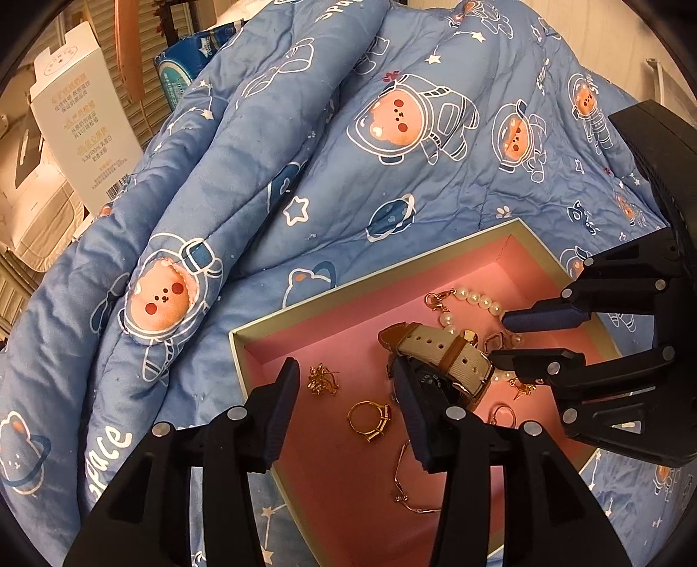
[request] Compute the depth of the spot at pixel (x=287, y=478) in camera coordinates.
A: 42 mm B: 196 mm C: 20 mm D: 91 mm
[reply] D
[request] depth of the spot at pixel (x=213, y=410)
A: 93 mm B: 136 mm C: 290 mm D: 199 mm
[reply] B
[request] depth check: the spot at pixel (x=523, y=336) vs the spot at pixel (x=199, y=422), which is farther
A: the spot at pixel (x=523, y=336) B: the spot at pixel (x=199, y=422)
[reply] A
[request] How far away from the viewer does the spot at pixel (x=309, y=93) sit?
A: 52 mm B: 31 mm C: 86 mm D: 142 mm
[reply] D
[request] Depth check: which is nearer the camera, the spot at pixel (x=325, y=251) or the spot at pixel (x=350, y=144)?
A: the spot at pixel (x=325, y=251) B: the spot at pixel (x=350, y=144)
[reply] B
[request] The spot at pixel (x=350, y=144) is how far from the spot at pixel (x=199, y=422)?
A: 212 mm B: 109 mm C: 56 mm D: 413 mm
[reply] A
[request] What's the 3D distance the spot at pixel (x=287, y=478) to the spot at pixel (x=309, y=93)?
A: 219 mm B: 327 mm
[reply] A
